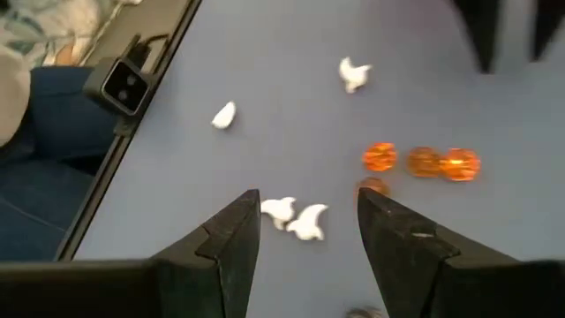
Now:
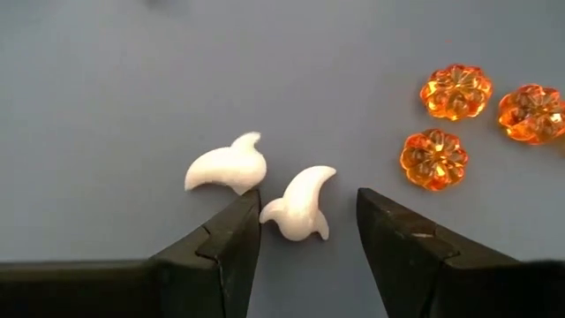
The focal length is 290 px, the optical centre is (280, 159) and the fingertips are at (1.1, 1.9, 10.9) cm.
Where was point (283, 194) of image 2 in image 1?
[299, 218]
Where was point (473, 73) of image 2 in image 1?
[388, 146]
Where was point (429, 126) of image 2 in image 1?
[372, 175]
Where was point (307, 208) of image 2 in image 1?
[312, 226]
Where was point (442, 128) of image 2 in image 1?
[376, 175]
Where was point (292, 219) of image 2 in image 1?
[303, 229]
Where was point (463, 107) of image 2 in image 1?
[387, 162]
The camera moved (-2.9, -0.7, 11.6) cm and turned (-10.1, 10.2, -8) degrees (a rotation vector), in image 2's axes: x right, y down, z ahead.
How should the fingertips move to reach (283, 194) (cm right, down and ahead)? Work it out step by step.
In image 1: (299, 218)
Lens distortion: small
With the camera's turn undone = (299, 218) rotated by (10.1, -10.2, 8) degrees = (243, 165)
Shift in x = 243 - 283 = -40 px
Pixels from centre = 243 - 280 = -37 px
Depth = (focal length * move right - pixels from centre * move ahead) / shift = (290 * (-2.9) - (-37) * 11.6) / (-40) = (-841 - (-429.2)) / (-40) = -411.8 / (-40) = 10.3 cm
Right of the camera = (x - centre x) * depth / focal length = (283 - 280) * 10.3 / 290 = 0.1 cm
Down from the camera = (y - centre y) * depth / focal length = (194 - 159) * 10.3 / 290 = 1.2 cm
Offset = (right, down, depth) - fingertips = (0.1, 1.2, 10.3) - (1.1, 1.9, 10.9) = (-1.0, -0.7, -0.6) cm
If I closed now, would that point be between the fingertips? yes
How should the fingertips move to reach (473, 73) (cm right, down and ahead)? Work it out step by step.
In image 1: (388, 146)
Lens distortion: small
With the camera's turn undone = (388, 146) rotated by (10.1, -10.2, 8) degrees = (338, 107)
Shift in x = 338 - 473 = -135 px
Pixels from centre = 338 - 280 = 58 px
Depth = (focal length * move right - pixels from centre * move ahead) / shift = (290 * (-2.9) - 58 * 11.6) / (-135) = (-841 - 672.8) / (-135) = -1513.8 / (-135) = 11.2 cm
Right of the camera ≈ 7.6 cm
Down from the camera ≈ -3.4 cm
Offset = (right, down, depth) - fingertips = (7.6, -3.4, 11.2) - (1.1, 1.9, 10.9) = (6.5, -5.3, 0.3) cm
If I closed now, would that point be between the fingertips? no
